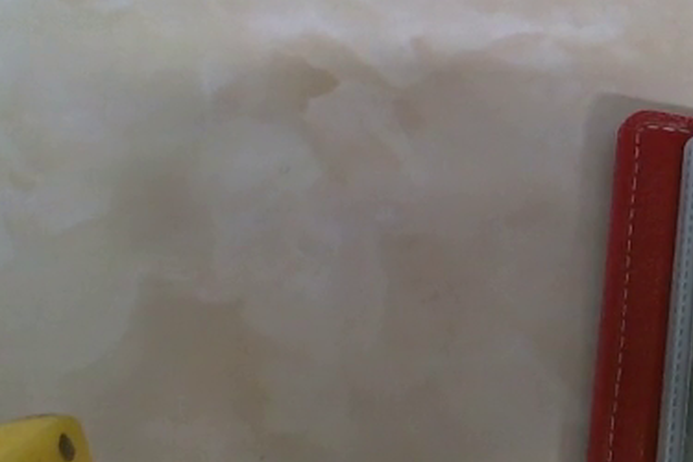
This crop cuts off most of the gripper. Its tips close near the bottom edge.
Check whether the red wallet sits less than 0.04 m away from the jaw tips. True or false?
=> false
